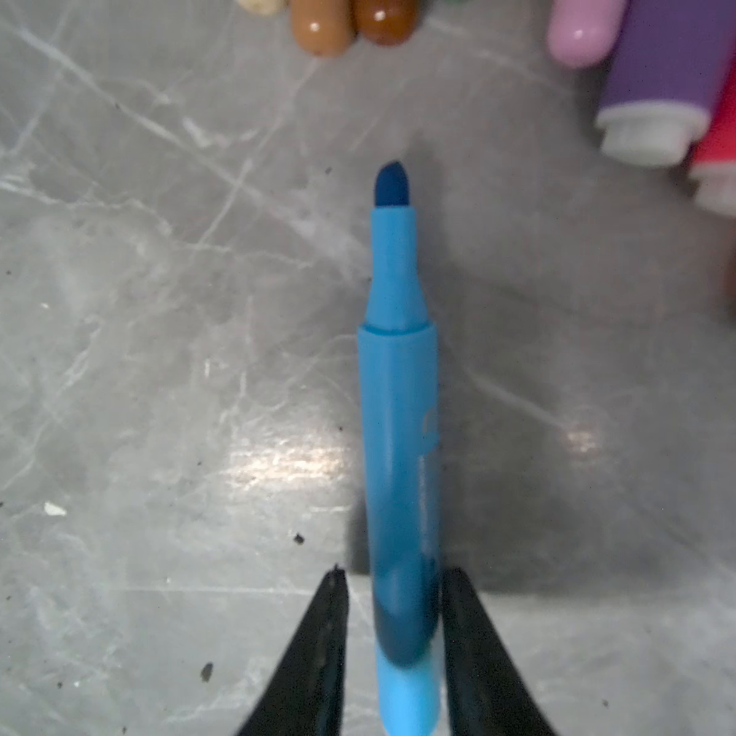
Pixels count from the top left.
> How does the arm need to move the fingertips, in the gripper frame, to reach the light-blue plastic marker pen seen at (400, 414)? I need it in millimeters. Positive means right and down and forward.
(+3, -45, +1)
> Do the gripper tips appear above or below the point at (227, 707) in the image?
above
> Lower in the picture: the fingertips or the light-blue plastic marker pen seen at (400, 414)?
the fingertips
